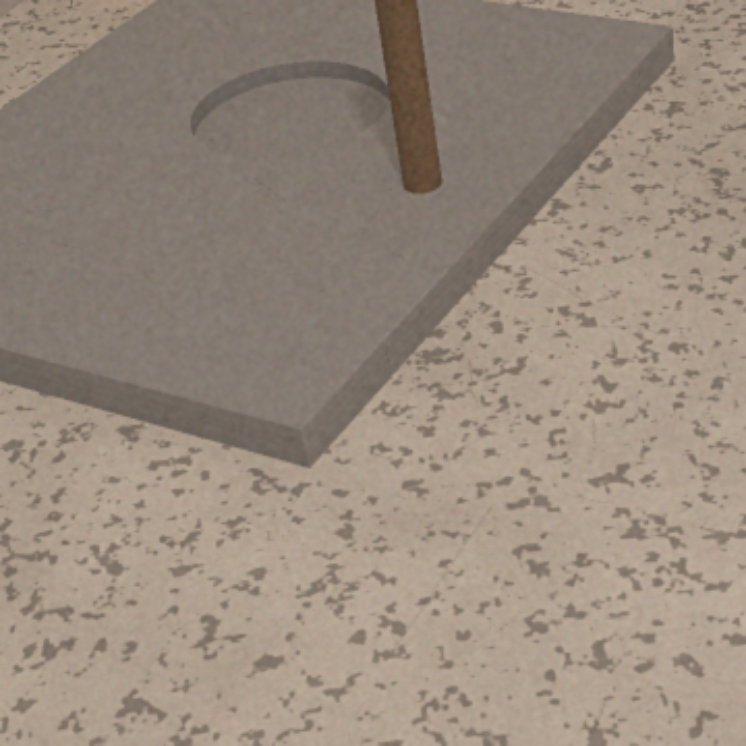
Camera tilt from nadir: 54°
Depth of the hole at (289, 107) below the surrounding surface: 0.5 centimetres
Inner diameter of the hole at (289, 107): 5.4 centimetres
